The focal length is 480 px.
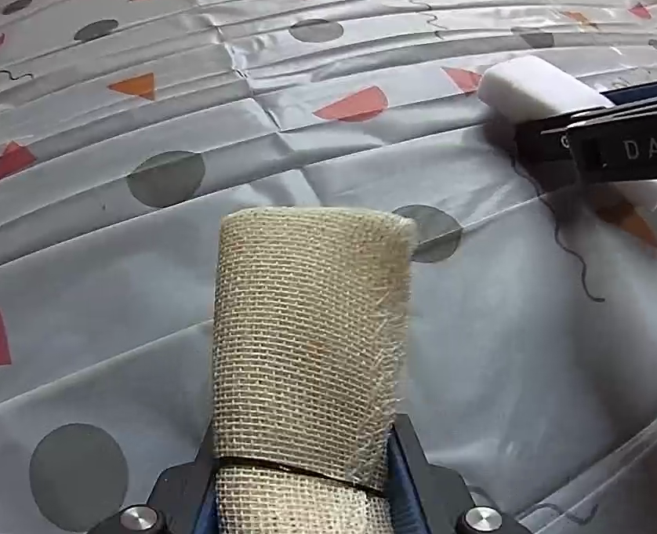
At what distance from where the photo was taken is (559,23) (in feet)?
0.936

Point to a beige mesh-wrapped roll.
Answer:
[313,332]

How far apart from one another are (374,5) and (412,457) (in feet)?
0.906

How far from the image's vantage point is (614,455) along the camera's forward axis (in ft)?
0.391

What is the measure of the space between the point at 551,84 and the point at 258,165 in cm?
13.6

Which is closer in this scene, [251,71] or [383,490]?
[383,490]

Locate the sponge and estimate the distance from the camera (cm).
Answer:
[536,89], 18.9 cm

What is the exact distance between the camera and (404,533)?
82mm

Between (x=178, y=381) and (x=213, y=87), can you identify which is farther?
(x=213, y=87)

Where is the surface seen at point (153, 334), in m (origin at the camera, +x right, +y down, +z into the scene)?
(-0.053, 0.020, 0.140)

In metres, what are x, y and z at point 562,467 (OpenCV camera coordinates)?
(0.068, 0.056, 0.119)

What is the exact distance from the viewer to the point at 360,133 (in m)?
0.200

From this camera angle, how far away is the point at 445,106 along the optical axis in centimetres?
21.5

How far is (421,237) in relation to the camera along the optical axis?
0.551 feet

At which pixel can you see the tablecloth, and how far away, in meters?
[242, 81], 0.221 meters

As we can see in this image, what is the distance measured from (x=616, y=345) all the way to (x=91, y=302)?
179 millimetres

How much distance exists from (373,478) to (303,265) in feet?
0.160

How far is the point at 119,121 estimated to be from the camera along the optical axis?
20.2 centimetres

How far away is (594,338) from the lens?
14.5 centimetres

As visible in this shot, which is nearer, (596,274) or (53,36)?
(596,274)
